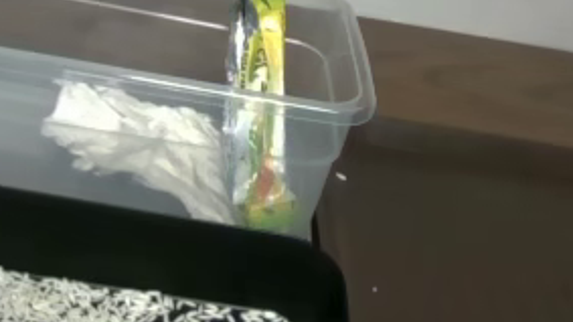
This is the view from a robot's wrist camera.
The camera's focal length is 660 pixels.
By my estimate, the surface at 367,98 is twenty-nine centimetres from the camera.
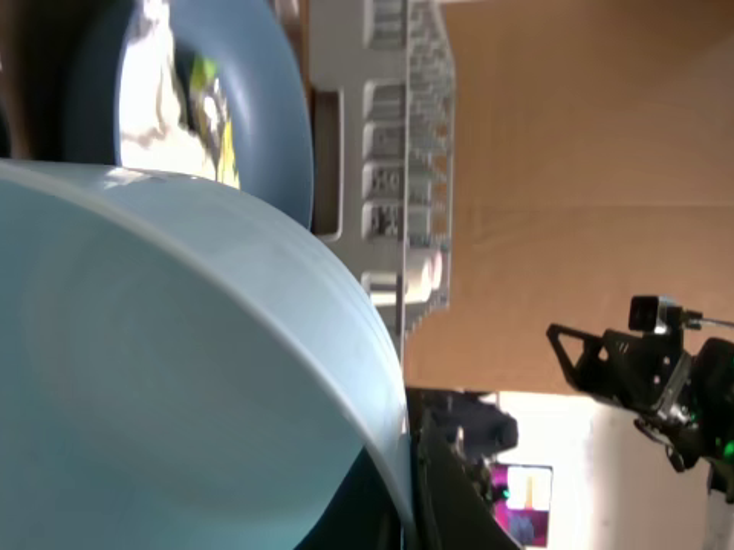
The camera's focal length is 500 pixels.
By my estimate, the surface at 318,28 is fifty centimetres from the camera.
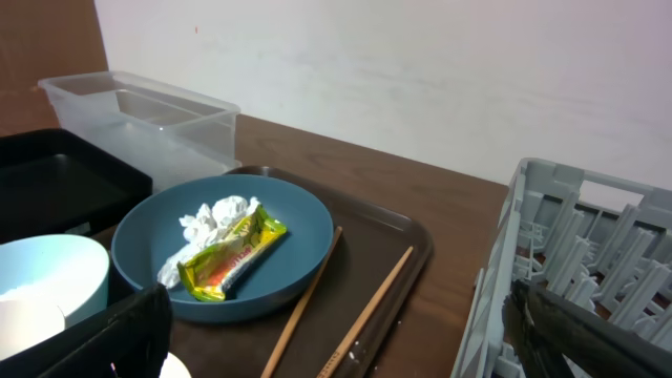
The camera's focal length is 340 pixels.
By my estimate, the surface at 121,45 is eighty-seven centimetres from the camera.
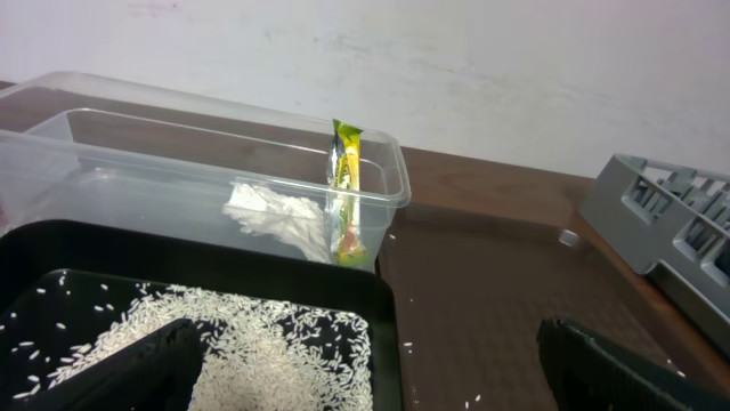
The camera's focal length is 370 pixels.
By my estimate, the surface at 457,285 is thirty-seven centimetres from the camera.
